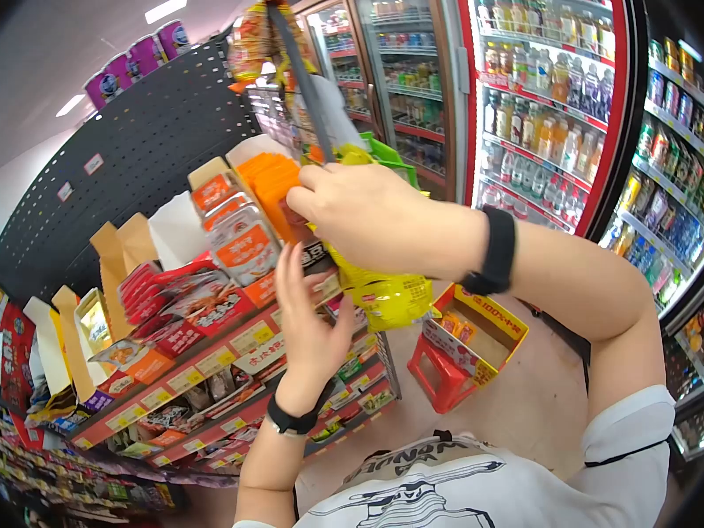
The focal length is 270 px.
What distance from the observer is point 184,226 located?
1.182ft

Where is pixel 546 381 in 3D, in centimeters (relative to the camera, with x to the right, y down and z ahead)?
(114.8, 68.7, 116.7)

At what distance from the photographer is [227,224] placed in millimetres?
298

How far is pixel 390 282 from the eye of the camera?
378 mm

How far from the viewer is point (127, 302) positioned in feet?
0.819

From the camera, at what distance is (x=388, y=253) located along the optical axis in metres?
0.178

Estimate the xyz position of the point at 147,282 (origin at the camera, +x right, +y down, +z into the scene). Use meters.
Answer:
(-0.252, 0.023, 0.264)

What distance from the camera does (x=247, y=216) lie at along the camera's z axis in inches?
11.82

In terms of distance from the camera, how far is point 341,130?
0.859ft

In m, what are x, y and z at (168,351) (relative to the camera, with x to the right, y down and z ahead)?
(-0.266, 0.129, 0.311)

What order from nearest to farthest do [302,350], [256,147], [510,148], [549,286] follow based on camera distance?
[549,286] → [302,350] → [256,147] → [510,148]

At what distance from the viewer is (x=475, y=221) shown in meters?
0.159

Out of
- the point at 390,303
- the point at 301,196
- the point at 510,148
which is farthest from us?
the point at 510,148

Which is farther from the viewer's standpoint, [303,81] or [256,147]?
[256,147]

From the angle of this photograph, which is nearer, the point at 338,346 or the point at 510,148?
the point at 338,346

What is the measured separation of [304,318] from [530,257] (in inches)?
8.41

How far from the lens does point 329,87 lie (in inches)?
8.82

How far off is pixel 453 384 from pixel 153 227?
109.4cm

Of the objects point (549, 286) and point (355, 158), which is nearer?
point (549, 286)

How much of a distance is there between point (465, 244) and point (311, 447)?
133.1 centimetres

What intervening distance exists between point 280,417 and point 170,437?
43.3 centimetres

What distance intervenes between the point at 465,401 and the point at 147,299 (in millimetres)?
1434

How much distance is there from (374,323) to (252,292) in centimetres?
18.7
